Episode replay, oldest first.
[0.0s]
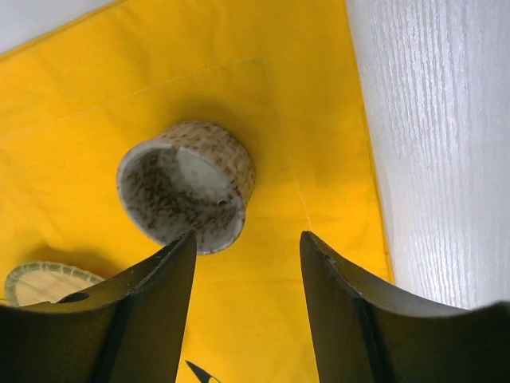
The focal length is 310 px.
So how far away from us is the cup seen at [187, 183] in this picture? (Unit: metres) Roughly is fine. 0.20 m
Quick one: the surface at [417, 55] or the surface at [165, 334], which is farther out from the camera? the surface at [417, 55]
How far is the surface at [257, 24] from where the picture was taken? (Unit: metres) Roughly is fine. 0.14 m
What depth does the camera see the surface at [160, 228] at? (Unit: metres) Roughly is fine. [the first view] 0.18 m
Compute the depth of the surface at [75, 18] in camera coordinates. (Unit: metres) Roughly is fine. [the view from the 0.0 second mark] 0.16 m
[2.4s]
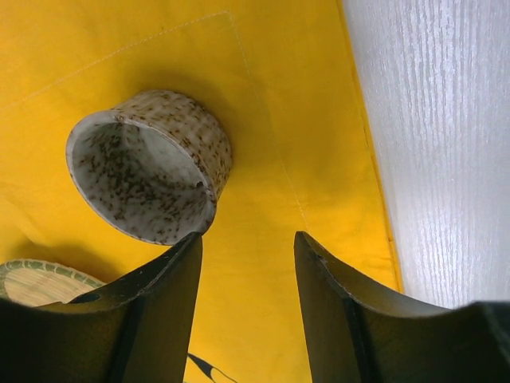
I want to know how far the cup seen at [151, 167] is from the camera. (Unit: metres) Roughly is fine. 0.18 m
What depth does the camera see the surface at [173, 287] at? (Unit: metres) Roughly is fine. 0.09 m
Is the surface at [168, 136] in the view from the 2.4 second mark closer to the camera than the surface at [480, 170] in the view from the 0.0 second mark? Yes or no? yes
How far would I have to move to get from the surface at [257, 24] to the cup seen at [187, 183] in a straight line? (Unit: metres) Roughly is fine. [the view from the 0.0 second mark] 0.10 m
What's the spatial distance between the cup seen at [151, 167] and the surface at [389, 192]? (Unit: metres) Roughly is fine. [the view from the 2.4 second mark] 0.13 m
